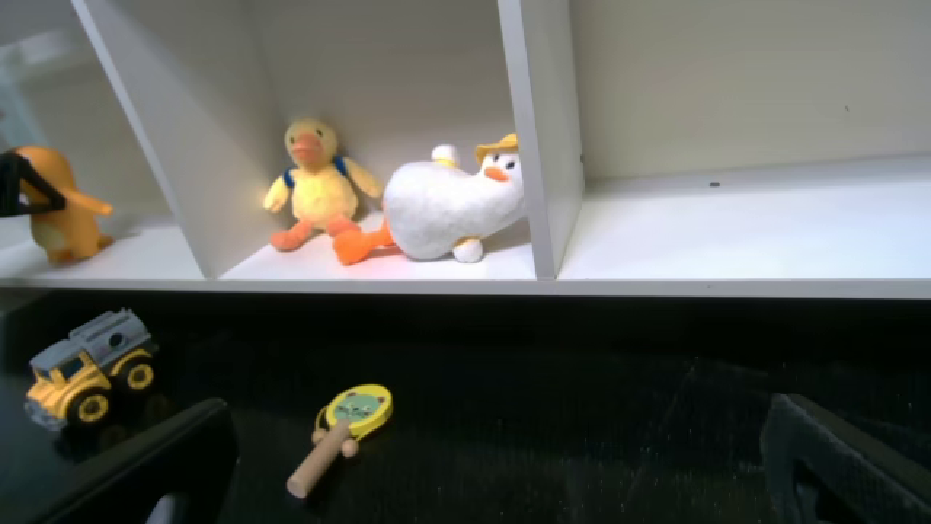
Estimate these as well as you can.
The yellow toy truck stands 3 in high.
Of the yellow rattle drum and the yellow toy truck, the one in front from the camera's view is the yellow rattle drum.
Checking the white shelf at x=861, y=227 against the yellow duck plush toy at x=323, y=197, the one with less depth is the white shelf.
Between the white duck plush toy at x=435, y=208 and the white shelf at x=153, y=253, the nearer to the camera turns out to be the white duck plush toy.
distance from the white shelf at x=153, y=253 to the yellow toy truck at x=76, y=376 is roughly 6 in
